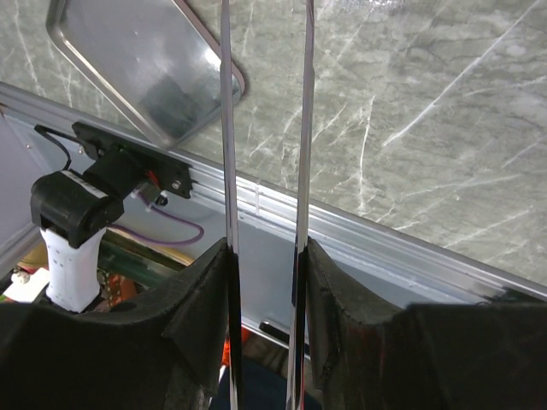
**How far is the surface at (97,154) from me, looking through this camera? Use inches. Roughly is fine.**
20 in

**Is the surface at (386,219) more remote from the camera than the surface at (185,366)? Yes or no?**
Yes

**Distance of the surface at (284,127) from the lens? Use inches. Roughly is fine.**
13 in

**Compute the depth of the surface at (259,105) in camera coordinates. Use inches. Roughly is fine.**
13 in

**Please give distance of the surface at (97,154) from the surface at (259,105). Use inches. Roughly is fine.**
13 in

